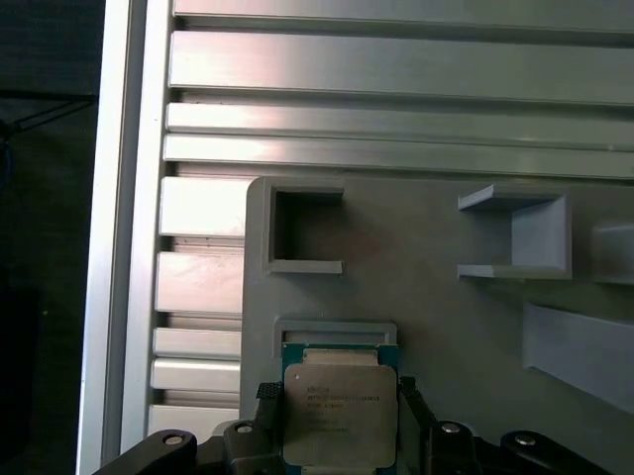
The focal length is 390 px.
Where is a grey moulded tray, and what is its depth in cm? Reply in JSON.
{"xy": [536, 212], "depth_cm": 17.6}
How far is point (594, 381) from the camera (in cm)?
14.9
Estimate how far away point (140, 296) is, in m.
0.206
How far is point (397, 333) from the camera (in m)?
0.196
